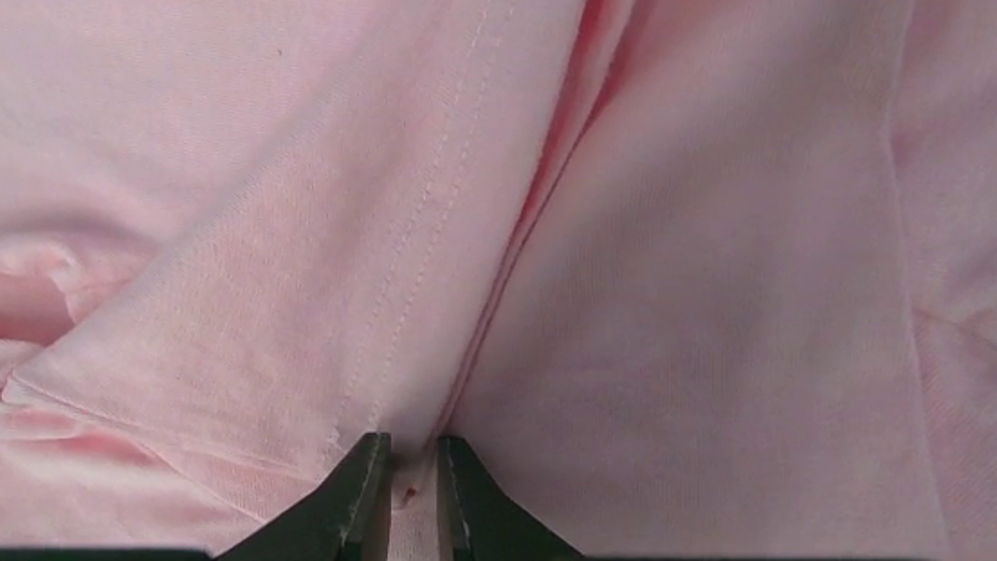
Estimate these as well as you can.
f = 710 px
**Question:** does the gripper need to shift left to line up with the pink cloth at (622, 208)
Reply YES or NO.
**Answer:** NO.

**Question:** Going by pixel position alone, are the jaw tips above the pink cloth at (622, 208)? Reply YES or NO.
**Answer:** NO.

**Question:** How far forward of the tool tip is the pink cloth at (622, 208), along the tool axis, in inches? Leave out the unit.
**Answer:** 0.9

